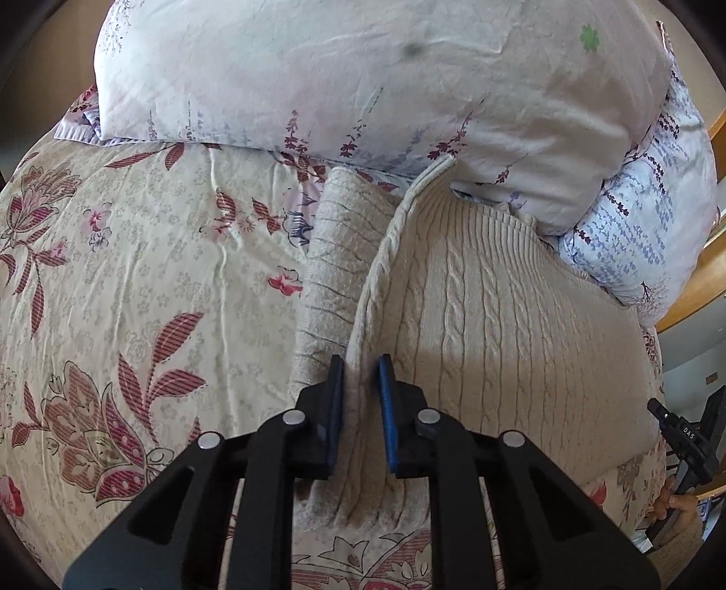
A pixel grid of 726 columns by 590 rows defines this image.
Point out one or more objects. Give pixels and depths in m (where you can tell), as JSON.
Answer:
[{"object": "floral bedspread", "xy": [136, 272], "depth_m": 0.122}, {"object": "cream cable-knit sweater", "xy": [499, 309]}]

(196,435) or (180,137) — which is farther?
(180,137)

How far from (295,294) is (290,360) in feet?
0.118

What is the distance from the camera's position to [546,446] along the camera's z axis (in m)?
0.132

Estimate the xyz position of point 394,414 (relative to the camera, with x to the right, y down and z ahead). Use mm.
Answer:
(10, 36, 82)

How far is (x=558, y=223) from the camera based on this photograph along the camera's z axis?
23.8cm

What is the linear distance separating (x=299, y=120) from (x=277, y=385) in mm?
152

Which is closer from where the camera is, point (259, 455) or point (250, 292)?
point (259, 455)

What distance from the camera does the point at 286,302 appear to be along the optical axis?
0.145 metres

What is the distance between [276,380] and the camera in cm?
12.7

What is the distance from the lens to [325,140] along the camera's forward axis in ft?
0.537

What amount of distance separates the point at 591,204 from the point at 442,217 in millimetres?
229

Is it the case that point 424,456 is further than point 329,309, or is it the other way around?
point 329,309

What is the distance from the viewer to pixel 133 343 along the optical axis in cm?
10.8

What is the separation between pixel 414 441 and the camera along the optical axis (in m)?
0.072

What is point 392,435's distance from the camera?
7.5 cm

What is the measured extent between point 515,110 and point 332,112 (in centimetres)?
11.7

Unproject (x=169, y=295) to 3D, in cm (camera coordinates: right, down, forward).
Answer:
(-10.3, -0.1, 12.5)
